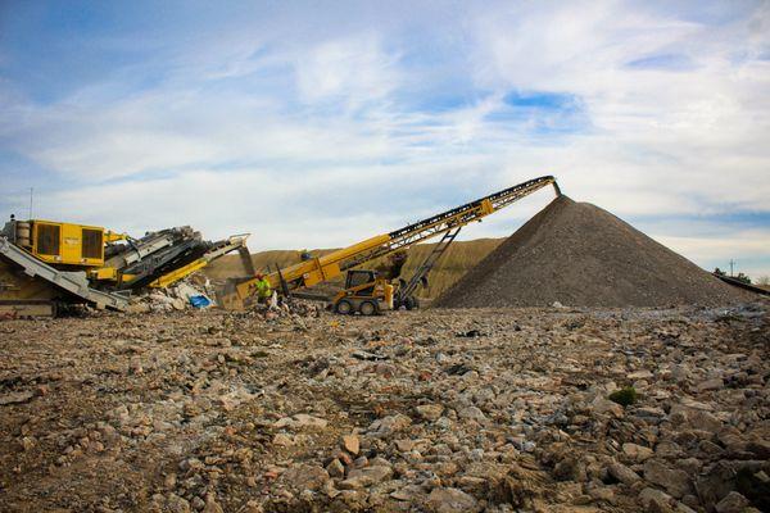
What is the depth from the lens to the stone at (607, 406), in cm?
534.2
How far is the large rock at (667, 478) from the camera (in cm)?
403.9
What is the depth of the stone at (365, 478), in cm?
433.6
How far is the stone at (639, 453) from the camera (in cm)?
448.0
